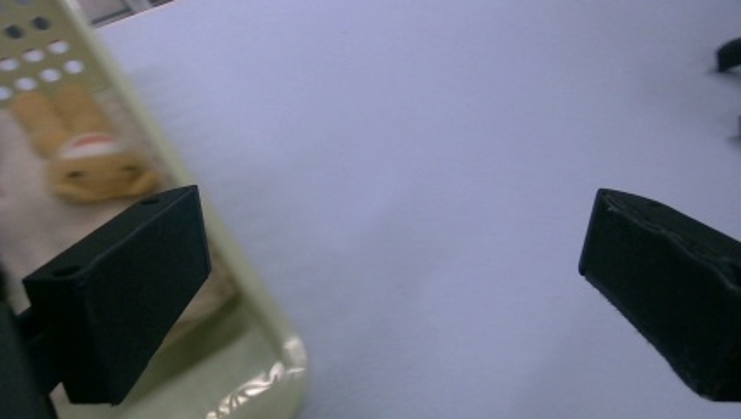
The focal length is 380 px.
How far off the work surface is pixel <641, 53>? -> 0 mm
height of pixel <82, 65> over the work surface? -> 28 mm
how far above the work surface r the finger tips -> 107 mm
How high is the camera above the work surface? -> 203 mm
